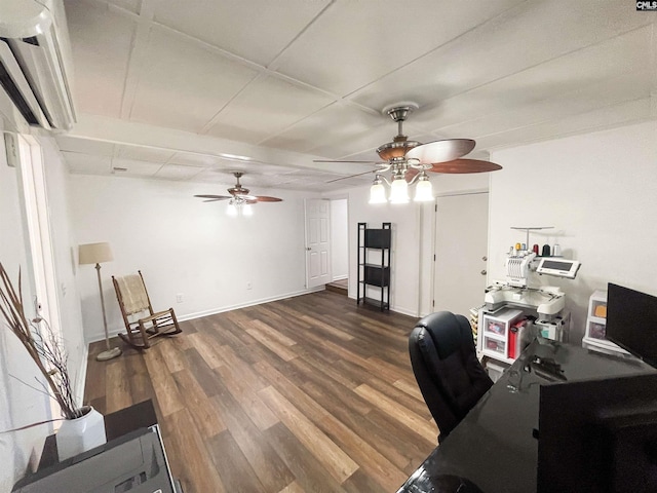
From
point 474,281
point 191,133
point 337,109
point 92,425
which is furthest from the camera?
point 474,281

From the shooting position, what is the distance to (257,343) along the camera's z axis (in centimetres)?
348

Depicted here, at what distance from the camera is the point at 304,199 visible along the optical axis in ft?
18.5

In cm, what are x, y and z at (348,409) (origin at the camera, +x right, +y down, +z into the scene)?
(17, 137, 221)

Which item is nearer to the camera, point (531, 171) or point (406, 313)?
point (531, 171)

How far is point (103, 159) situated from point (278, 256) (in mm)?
3188

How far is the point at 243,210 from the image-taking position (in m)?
3.96

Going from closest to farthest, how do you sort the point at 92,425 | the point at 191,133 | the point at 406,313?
1. the point at 92,425
2. the point at 191,133
3. the point at 406,313

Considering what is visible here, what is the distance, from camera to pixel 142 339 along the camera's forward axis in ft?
11.7

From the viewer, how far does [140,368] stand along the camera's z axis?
292 centimetres

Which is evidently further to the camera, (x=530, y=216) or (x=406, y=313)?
(x=406, y=313)

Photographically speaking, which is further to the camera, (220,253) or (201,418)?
(220,253)

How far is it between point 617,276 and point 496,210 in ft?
3.53

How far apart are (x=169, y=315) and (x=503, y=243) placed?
4.70 meters

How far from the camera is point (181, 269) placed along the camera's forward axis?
429 centimetres

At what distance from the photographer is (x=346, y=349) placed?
3.27 metres

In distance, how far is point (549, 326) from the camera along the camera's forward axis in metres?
2.01

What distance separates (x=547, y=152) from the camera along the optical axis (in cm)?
244

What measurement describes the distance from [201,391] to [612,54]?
12.0 ft

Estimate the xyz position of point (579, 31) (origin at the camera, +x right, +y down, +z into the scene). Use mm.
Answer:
(1061, -909, 1104)

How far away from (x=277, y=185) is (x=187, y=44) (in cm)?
364

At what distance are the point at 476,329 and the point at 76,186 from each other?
4.99 metres

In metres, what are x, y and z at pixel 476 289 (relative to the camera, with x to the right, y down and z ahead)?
(2.06, 0.59, 3.63)
